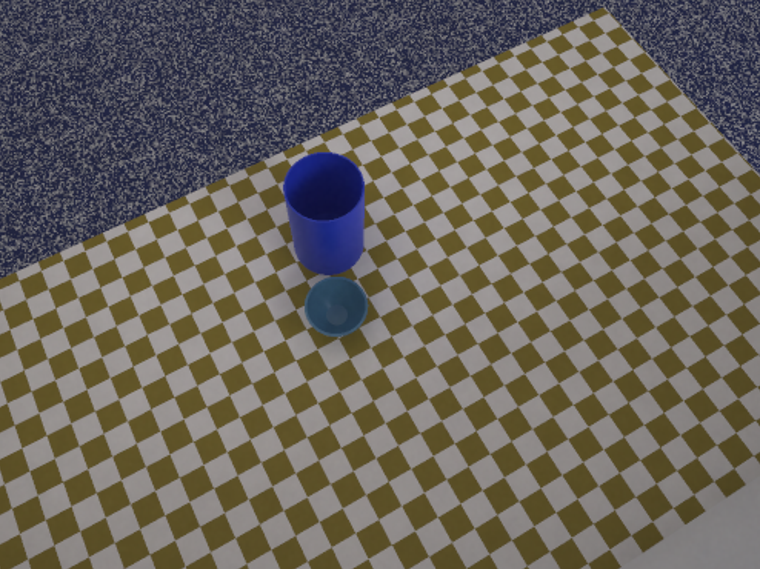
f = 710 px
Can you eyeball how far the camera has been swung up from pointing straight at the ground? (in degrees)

22 degrees

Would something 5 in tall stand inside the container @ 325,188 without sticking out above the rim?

yes

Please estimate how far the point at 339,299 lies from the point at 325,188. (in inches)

7 in

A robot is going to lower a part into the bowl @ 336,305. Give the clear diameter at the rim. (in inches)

4 in

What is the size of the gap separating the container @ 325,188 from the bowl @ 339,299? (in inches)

1 in

